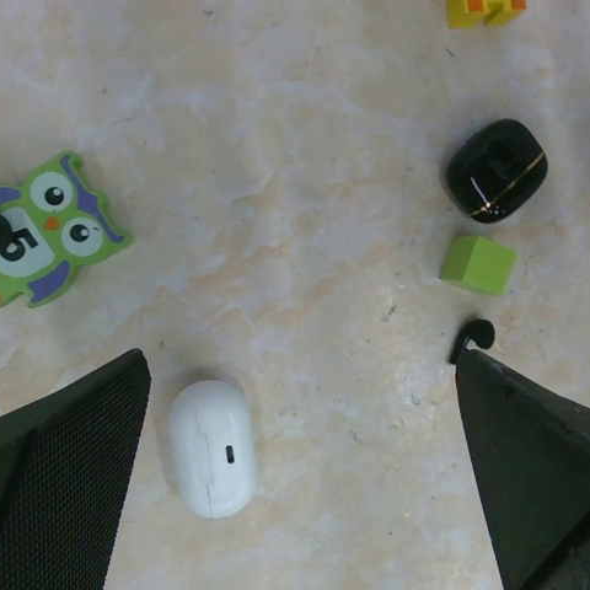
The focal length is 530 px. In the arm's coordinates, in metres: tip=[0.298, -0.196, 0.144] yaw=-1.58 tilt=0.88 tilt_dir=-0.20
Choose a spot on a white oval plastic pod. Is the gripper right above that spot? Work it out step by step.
White oval plastic pod: at (212, 435)
Spot straight below the gripper: (246, 330)
Offset right in the image ≈ -0.019 m
Offset up in the image ≈ -0.048 m
Image right, in the arm's axes = (cos(yaw), sin(yaw)) = (cos(-1.58), sin(-1.58)) = (-0.009, -1.000)
Image up, in the arm's axes = (-sin(yaw), cos(yaw)) = (1.000, -0.009)
Move = offset right × image right + offset up × image up = -0.019 × (-0.009, -1.000) + (-0.048) × (1.000, -0.009) = (-0.048, 0.019) m
Target = tip + move = (0.298, -0.196) + (-0.048, 0.019) = (0.250, -0.177) m
Length of the move = √((-0.048)² + 0.019²) = 0.052 m
Lined up (within 0.02 m)? 0.052 ≥ 0.02, so no
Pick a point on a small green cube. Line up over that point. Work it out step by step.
Small green cube: at (479, 258)
Spot straight below the gripper: (246, 330)
Offset right in the image ≈ 0.116 m
Offset up in the image ≈ 0.037 m
Image right, in the arm's axes = (cos(yaw), sin(yaw)) = (cos(-1.58), sin(-1.58)) = (-0.009, -1.000)
Image up, in the arm's axes = (-sin(yaw), cos(yaw)) = (1.000, -0.009)
Move = offset right × image right + offset up × image up = 0.116 × (-0.009, -1.000) + 0.037 × (1.000, -0.009) = (0.036, -0.116) m
Target = tip + move = (0.298, -0.196) + (0.036, -0.116) = (0.334, -0.312) m
Length of the move = √(0.036² + (-0.116)²) = 0.121 m
Already lined up (within 0.02 m)? 0.121 ≥ 0.02, so no
